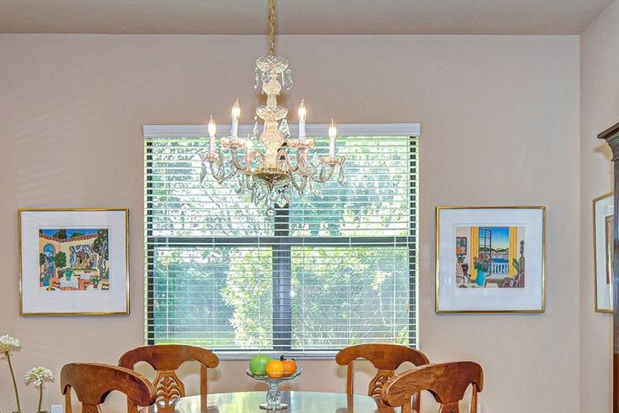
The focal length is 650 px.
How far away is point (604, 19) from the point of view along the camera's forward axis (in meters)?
4.24

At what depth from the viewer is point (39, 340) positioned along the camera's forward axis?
4.20 m

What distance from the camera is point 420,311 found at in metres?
4.31

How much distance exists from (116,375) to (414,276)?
2.75 metres

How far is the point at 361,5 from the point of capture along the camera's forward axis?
412cm

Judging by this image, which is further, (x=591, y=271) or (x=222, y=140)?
(x=591, y=271)

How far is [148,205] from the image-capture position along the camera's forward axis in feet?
14.3

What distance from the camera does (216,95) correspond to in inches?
175

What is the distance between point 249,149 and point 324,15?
1889 millimetres

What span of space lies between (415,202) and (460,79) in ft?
2.89

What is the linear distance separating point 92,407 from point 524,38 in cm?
377

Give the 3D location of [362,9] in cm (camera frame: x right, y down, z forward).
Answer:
(31, -117, 418)

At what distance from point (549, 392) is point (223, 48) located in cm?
316

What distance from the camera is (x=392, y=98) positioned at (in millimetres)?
4509

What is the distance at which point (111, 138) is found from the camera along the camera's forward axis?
4.40 metres

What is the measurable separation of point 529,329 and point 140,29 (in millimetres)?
3240

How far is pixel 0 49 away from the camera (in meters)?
4.46

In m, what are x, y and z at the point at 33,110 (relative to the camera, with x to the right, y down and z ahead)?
(-1.84, -0.62, 4.40)

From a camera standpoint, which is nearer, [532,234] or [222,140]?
[222,140]

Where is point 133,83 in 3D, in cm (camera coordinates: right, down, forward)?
(-118, -80, 446)
